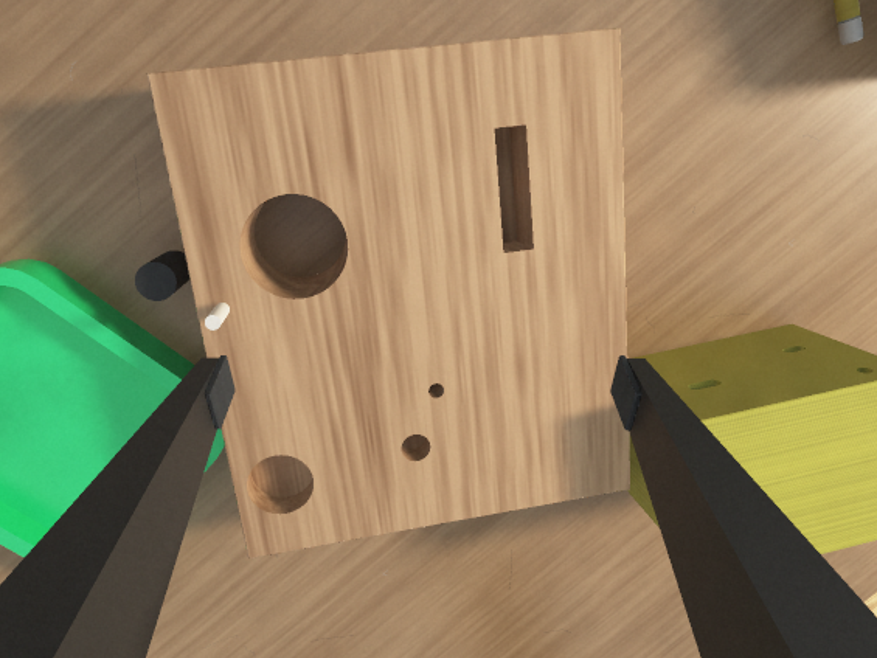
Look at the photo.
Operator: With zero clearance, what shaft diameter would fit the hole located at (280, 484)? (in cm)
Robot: 2.8
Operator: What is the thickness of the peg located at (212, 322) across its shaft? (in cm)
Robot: 0.6
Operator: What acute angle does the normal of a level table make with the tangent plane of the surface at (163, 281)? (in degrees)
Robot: 90
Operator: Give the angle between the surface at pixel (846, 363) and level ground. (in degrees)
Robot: 90
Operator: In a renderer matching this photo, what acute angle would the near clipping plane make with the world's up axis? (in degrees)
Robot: 70
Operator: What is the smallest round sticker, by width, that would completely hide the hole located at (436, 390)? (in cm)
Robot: 0.7
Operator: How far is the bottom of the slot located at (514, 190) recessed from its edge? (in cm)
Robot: 2.2
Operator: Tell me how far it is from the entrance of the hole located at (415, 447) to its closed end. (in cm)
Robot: 1.1
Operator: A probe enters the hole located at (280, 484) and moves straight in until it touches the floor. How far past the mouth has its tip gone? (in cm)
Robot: 1.2
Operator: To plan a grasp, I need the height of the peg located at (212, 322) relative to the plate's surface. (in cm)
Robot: 1.8
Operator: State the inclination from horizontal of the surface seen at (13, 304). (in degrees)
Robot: 0
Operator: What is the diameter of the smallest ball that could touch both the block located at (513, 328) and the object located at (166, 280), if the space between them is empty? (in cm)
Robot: 0.8
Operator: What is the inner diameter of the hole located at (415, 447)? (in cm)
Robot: 1.3
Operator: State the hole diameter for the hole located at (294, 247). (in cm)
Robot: 4.1
